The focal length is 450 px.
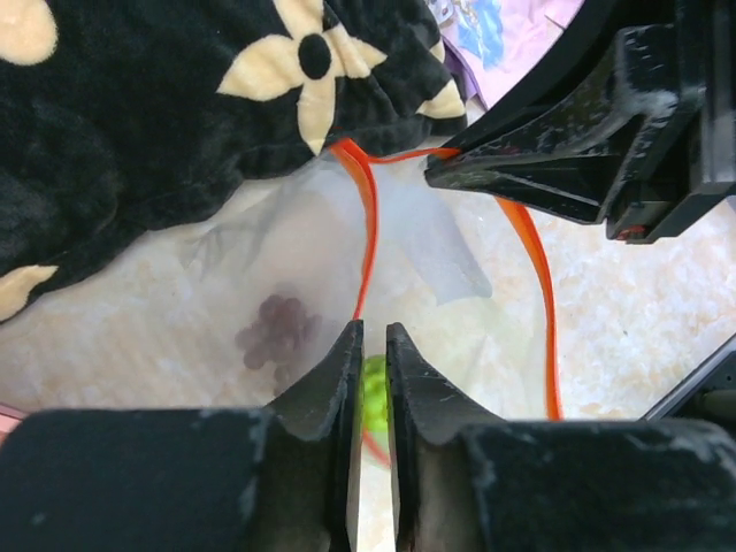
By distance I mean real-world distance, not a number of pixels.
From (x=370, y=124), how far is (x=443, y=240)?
0.15 m

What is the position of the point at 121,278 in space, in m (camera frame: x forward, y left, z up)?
(0.414, 0.234, -0.002)

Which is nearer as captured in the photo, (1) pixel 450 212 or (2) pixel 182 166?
(2) pixel 182 166

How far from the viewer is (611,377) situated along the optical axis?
1.680 ft

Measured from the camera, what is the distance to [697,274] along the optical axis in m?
0.58

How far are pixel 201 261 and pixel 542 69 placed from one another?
1.201ft

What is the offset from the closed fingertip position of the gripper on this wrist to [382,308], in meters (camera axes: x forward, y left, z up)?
(0.320, -0.008, -0.014)

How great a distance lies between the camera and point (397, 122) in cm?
45.8

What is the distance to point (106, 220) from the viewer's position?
1.179 ft

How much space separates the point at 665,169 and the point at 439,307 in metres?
0.35

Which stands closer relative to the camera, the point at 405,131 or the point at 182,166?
the point at 182,166

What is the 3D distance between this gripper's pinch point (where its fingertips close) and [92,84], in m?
0.27

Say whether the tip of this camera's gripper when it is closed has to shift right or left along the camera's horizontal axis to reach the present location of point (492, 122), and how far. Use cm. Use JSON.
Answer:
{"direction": "right", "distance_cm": 4.5}

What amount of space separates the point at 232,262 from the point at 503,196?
12.21 inches

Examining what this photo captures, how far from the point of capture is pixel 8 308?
359 mm

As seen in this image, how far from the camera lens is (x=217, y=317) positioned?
0.43 meters

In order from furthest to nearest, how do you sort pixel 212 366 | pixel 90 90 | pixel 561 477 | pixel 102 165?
1. pixel 212 366
2. pixel 102 165
3. pixel 90 90
4. pixel 561 477

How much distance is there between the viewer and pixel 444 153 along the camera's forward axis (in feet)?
0.65

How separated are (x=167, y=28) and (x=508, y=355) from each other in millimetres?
426

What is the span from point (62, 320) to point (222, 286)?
138 mm

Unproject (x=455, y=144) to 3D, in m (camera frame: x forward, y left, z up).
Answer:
(0.192, -0.035, 0.057)

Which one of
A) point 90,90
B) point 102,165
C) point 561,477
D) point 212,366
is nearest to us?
point 561,477

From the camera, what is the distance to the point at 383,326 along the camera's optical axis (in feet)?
1.52

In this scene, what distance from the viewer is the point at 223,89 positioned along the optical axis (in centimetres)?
33.3

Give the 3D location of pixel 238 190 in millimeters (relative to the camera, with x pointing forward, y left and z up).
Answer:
(462, 139, 89)

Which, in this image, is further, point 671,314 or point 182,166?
point 671,314

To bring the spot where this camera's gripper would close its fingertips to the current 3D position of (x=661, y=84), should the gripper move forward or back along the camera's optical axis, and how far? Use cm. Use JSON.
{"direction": "back", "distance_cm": 4.3}
